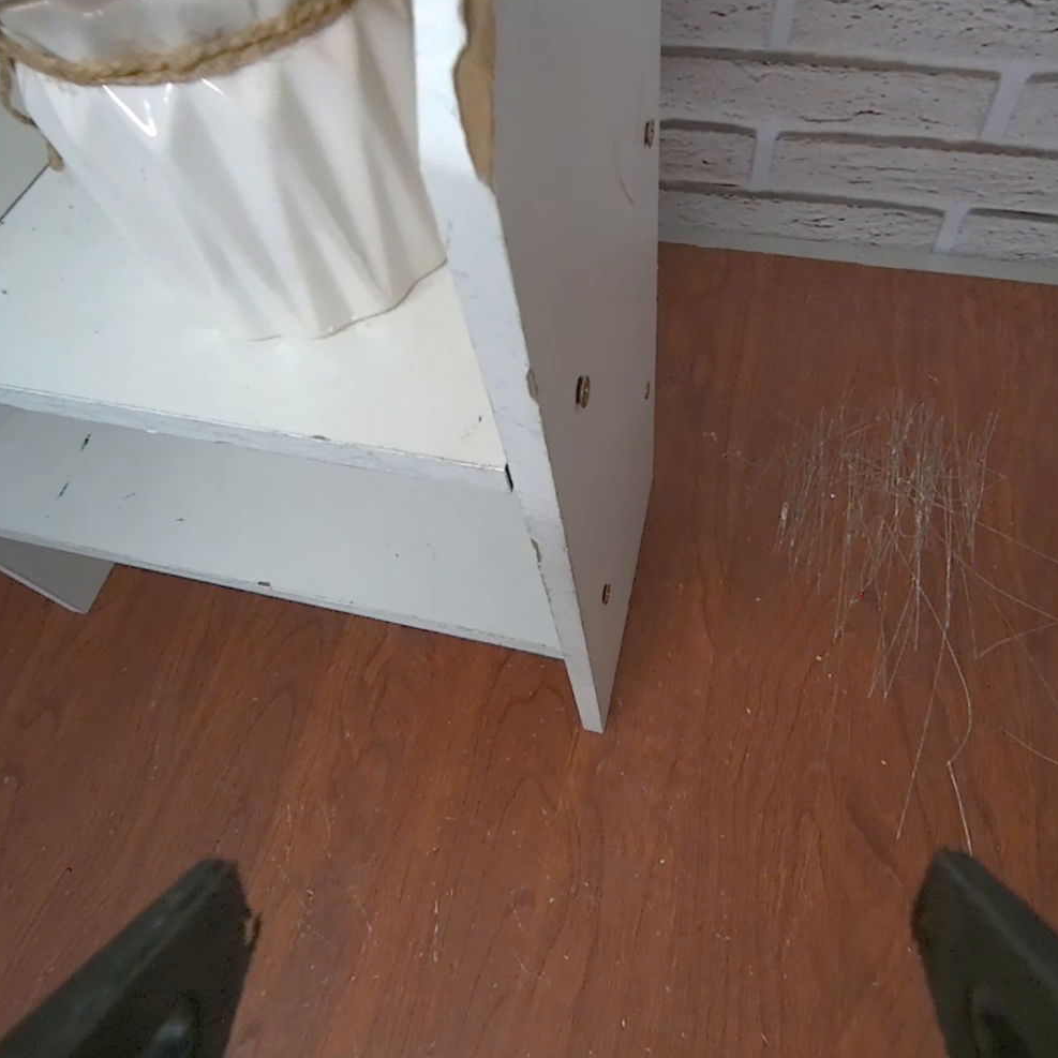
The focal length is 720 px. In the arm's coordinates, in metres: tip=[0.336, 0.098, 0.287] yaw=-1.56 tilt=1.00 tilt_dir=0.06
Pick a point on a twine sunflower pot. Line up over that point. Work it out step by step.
Twine sunflower pot: pixel (249, 172)
Spot straight below the gripper: (639, 941)
Error right in the image ≈ -0.075 m
Error up in the image ≈ 0.126 m
Image right, in the arm's axes = (cos(yaw), sin(yaw)) = (cos(-1.56), sin(-1.56)) = (0.011, -1.000)
Image up, in the arm's axes = (-sin(yaw), cos(yaw)) = (1.000, 0.011)
Move = error right · image right + error up · image up = -0.075 · (0.011, -1.000) + 0.126 · (1.000, 0.011) = (0.125, 0.076) m
Goal = tip + move = (0.336, 0.098) + (0.125, 0.076) = (0.461, 0.174) m
Length of the move = √(0.125² + 0.076²) = 0.146 m
Lined up before moving (within 0.02 m)? 0.146 ≥ 0.02, so no
